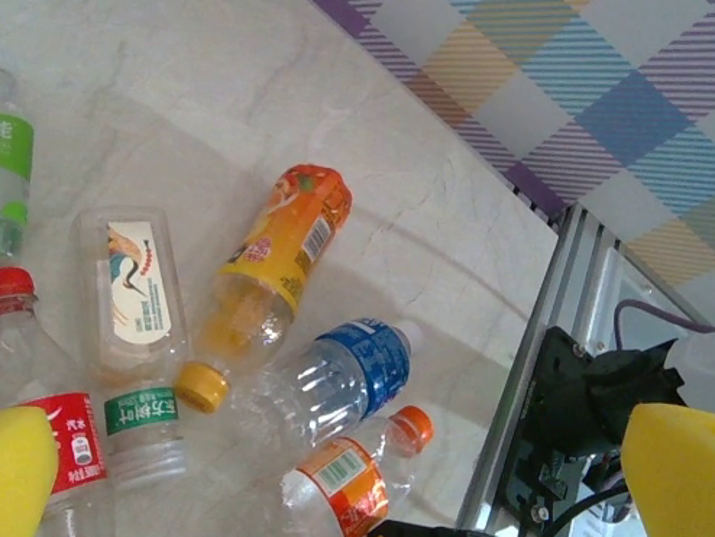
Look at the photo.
- the cap at (x=201, y=385) how wide
Answer in centimetres. No need to be exact. Just the number.
= 3
- How far off is the orange label at (x=307, y=206) from whoever took this picture, in centimetres? No need to be exact. Just the number.
= 42
